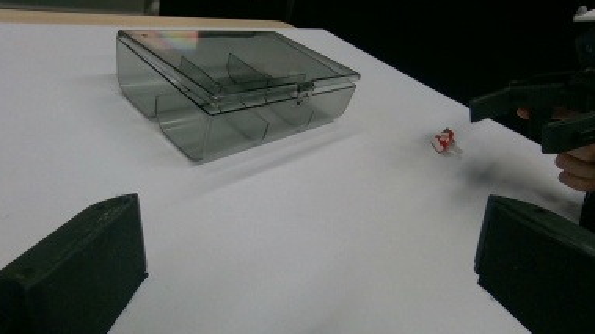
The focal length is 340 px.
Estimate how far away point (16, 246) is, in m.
0.16
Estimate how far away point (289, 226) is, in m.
0.23
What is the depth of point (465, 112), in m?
0.53
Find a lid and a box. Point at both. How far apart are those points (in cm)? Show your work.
Lid: pixel (214, 61), depth ~ 34.5 cm
Box: pixel (236, 88), depth ~ 23.1 cm
Offset across the image ~ 7.0 cm
Depth offset = 34.5 - 23.1 = 11.4 cm
Distance = sqrt(offset across the image**2 + depth offset**2) = sqrt(7.0**2 + 11.4**2) = 13.4 cm
